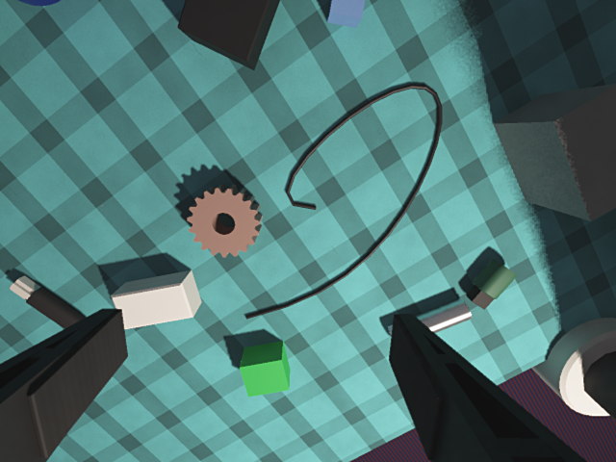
my fingertips and the battery: how far apart?
[A] 0.214 m [B] 0.122 m
Answer: A
Vertical misalignment, gripper frame, to the cube at (346, 12): how much and which way?
[A] down by 0.125 m [B] up by 0.125 m
Answer: B
Where is the block at (265, 369) vertically relative to where my hand is pointing, in the wrist camera image?
[A] down by 0.124 m [B] up by 0.124 m
Answer: A
Find the left/right offset of the block at (158, 299) relative to the tips of the gripper.
[A] right by 0.094 m [B] left by 0.094 m
Answer: B
Please give the horizontal and the vertical move that line up the jaws with the block at (565, 150).
[A] right by 0.160 m, down by 0.047 m [B] left by 0.160 m, up by 0.047 m [C] right by 0.160 m, up by 0.047 m [D] left by 0.160 m, down by 0.047 m
Answer: C
I need the approach-axis distance from the fingertips to the cube at (346, 12).
[A] 0.143 m [B] 0.312 m
Answer: A
How far do you have to raise or lower the gripper, in its own frame, to point straight at point (82, 178)?
[A] up by 0.025 m [B] down by 0.025 m
Answer: A
